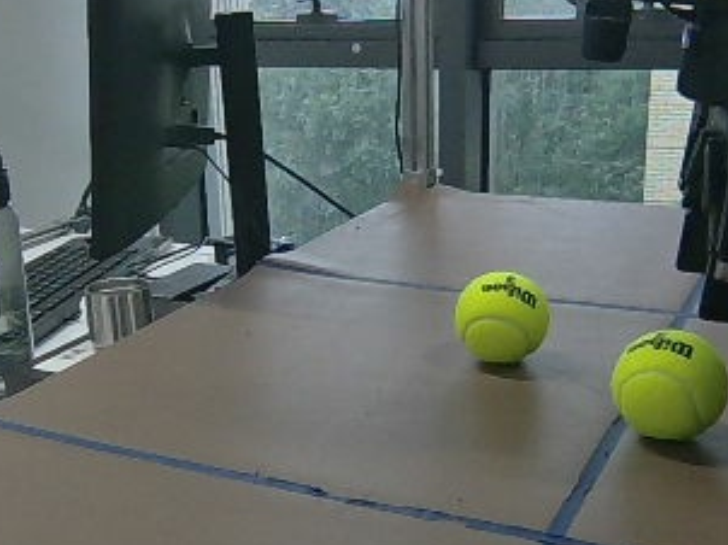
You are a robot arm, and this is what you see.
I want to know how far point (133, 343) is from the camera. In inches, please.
34.9 inches or so.

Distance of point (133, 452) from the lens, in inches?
Estimated at 27.2 inches.

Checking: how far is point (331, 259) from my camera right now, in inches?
Depth: 44.5 inches.

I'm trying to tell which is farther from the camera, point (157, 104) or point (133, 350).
Probably point (157, 104).

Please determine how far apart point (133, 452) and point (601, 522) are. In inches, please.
11.3 inches

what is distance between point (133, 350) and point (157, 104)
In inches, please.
Around 13.8 inches, point to point.

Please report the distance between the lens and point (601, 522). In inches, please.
Looks like 23.5 inches.

